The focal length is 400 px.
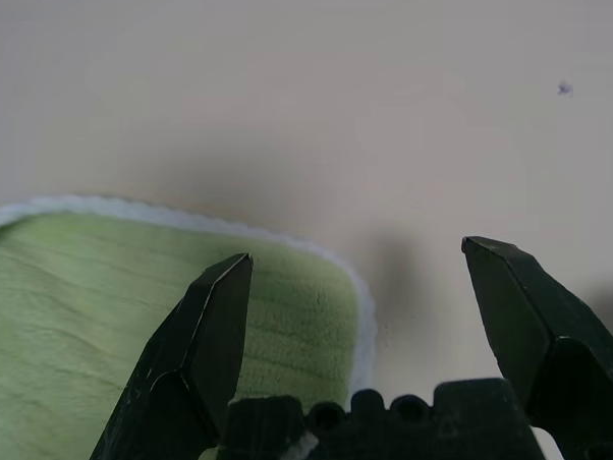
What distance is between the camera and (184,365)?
0.077 metres

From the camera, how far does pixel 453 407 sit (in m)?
0.064

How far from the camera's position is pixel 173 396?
0.076 m

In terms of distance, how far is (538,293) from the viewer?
0.289ft

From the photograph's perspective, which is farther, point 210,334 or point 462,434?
point 210,334

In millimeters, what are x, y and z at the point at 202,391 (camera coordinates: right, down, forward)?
(-21, 33, 81)

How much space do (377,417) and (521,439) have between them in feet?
0.068

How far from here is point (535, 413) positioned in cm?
8.6

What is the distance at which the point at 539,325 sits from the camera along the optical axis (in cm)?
8.2

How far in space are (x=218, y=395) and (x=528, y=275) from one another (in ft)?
0.253

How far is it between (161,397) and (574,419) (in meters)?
0.079

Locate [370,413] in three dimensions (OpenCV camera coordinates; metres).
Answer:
(0.010, 0.030, 0.064)

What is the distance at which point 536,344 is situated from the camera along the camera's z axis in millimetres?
82

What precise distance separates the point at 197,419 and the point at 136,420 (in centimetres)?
1.9

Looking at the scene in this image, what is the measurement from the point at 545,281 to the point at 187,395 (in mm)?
82

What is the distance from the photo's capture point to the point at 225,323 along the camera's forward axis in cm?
10.2

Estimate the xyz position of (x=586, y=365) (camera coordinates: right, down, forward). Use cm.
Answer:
(5.2, 2.5, 7.4)

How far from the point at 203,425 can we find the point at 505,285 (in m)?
0.078

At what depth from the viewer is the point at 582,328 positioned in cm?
7.7
